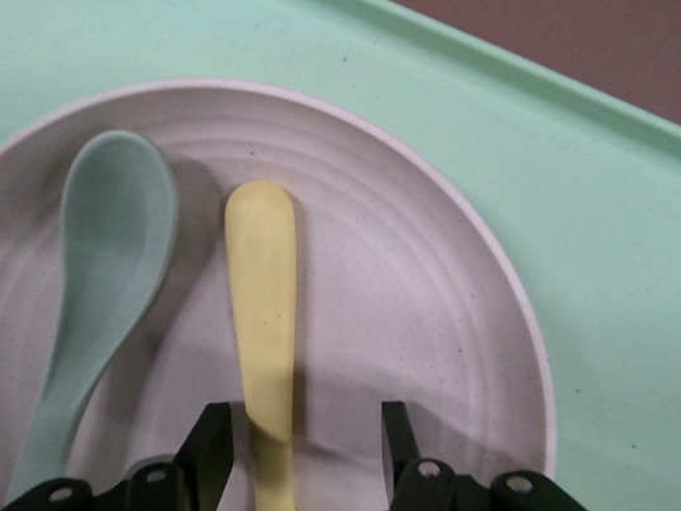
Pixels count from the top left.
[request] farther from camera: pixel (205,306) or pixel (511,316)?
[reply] pixel (205,306)
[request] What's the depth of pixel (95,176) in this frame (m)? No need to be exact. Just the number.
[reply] 0.15
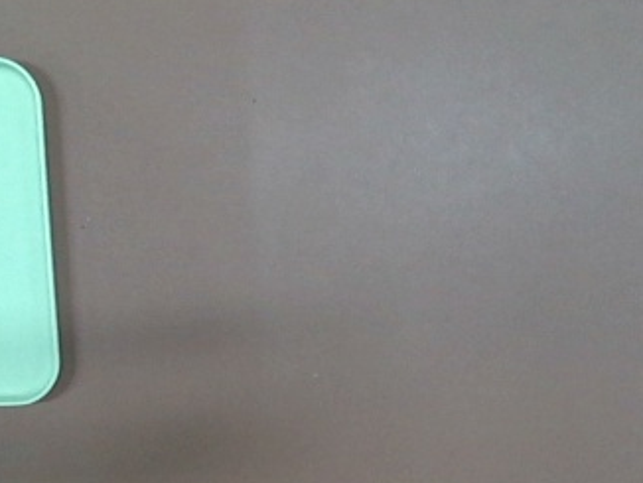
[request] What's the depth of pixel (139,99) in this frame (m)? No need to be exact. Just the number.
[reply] 0.59
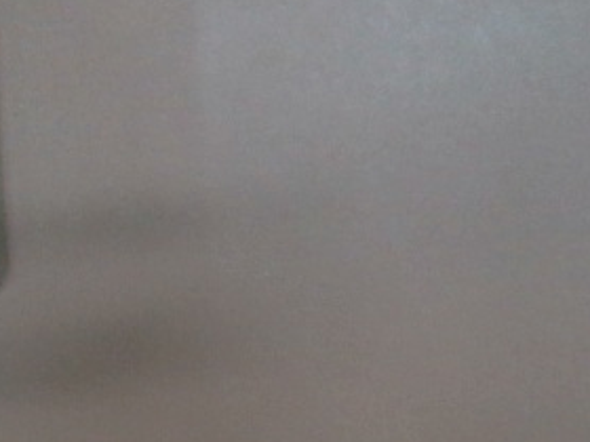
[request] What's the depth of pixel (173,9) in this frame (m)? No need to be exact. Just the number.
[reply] 0.57
